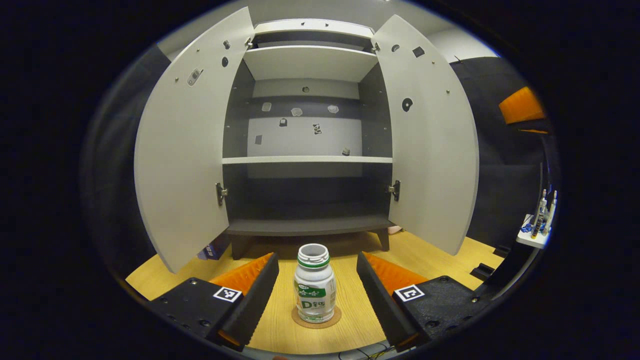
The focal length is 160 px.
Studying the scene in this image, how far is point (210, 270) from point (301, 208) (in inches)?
15.53

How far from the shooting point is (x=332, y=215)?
490mm

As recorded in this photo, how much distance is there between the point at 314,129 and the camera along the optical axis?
64.4 cm

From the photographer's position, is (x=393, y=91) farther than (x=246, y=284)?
Yes

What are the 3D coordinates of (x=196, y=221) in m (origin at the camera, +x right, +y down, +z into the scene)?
(-0.228, 0.083, 0.225)

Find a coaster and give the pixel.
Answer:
[336, 318]

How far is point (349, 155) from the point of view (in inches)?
26.83

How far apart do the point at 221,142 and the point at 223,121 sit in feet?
0.212

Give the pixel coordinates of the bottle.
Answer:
(313,289)

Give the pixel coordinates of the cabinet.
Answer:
[307,226]

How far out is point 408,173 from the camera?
348mm

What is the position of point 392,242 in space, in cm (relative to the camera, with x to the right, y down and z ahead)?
(26.0, 24.1, 48.5)

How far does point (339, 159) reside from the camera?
38.6 cm

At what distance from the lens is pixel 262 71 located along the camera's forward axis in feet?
1.647

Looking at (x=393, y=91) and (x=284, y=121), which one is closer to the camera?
(x=393, y=91)

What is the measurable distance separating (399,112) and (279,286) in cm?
59.1

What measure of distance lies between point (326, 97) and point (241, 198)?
0.592 metres

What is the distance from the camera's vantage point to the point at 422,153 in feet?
0.960

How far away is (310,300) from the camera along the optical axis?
158 mm

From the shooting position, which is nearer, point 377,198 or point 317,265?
point 317,265
